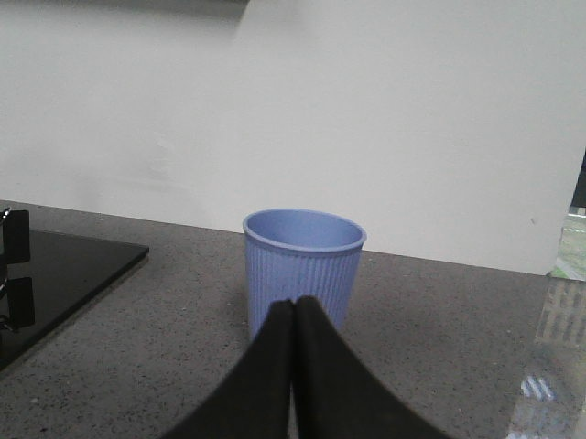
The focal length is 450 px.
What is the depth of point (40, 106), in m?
0.576
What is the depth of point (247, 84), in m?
0.542
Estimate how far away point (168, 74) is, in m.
0.549
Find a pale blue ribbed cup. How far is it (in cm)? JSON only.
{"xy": [302, 271], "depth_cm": 26.1}
